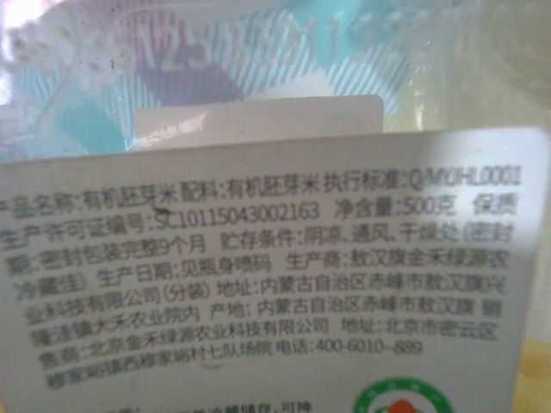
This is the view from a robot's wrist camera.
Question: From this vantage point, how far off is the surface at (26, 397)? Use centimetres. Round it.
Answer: About 6 cm

